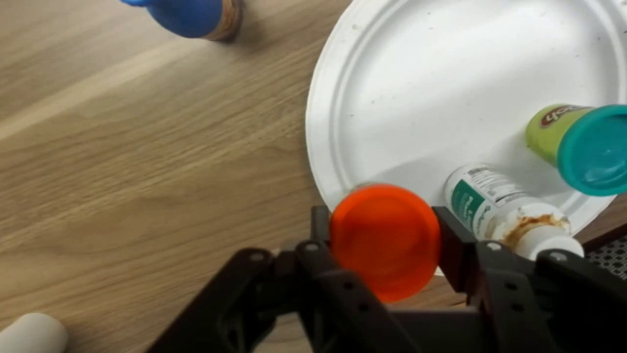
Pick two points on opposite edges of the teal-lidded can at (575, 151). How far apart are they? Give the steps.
True size ≈ 5.1 cm
Edges: (575, 105), (575, 189)
Size in pixels = 189 − 105 = 84 px
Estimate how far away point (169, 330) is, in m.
0.087
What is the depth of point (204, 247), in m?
0.280
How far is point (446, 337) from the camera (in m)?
0.087
